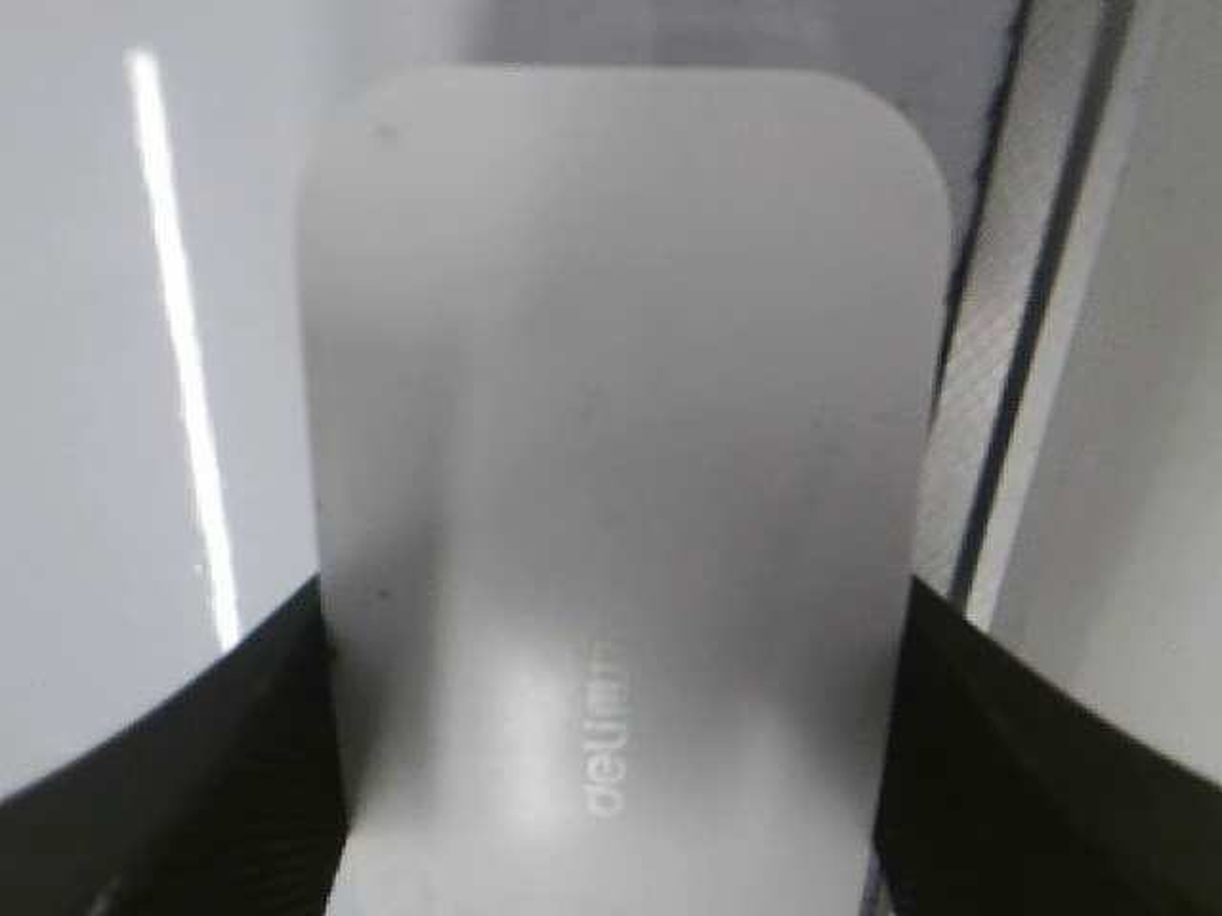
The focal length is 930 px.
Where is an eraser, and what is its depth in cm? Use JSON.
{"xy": [623, 476], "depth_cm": 9.7}
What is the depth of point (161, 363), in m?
0.182
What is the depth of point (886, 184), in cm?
8.9
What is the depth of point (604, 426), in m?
0.096
